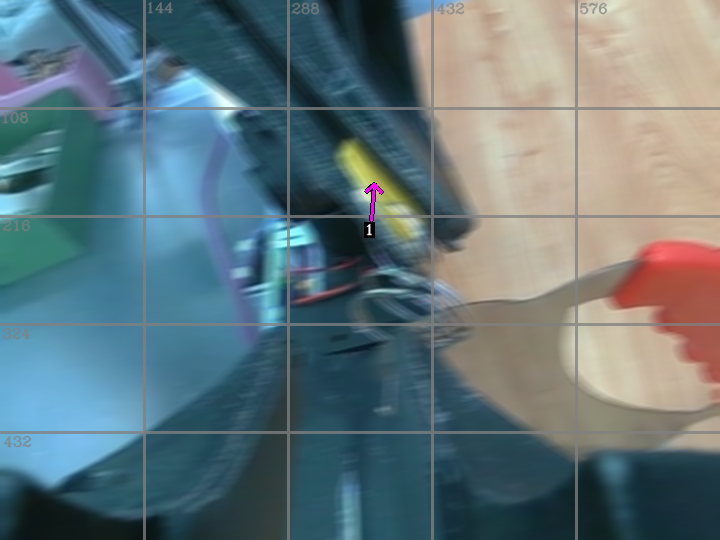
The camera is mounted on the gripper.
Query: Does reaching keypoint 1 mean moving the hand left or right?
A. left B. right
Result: B. right
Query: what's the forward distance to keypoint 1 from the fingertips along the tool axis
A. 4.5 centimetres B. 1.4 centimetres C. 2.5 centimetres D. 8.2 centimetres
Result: B. 1.4 centimetres
